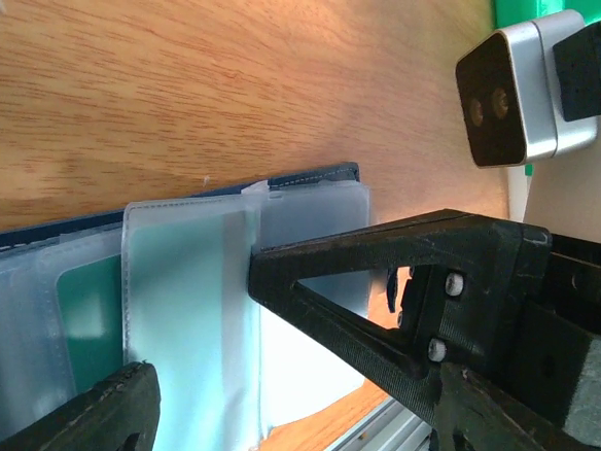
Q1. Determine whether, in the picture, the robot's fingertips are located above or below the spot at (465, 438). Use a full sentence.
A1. In the picture, the robot's fingertips are above the spot at (465, 438).

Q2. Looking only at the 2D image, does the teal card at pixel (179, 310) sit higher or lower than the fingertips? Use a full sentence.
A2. In the 2D image, the teal card at pixel (179, 310) appears higher than the fingertips.

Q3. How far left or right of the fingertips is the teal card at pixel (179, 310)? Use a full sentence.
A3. The sideways correction needed to align the end effector with the teal card at pixel (179, 310) is 3.3cm to the left.

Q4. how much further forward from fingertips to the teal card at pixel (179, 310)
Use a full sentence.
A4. The axial distance from the jaws to the teal card at pixel (179, 310) is 2.1cm.

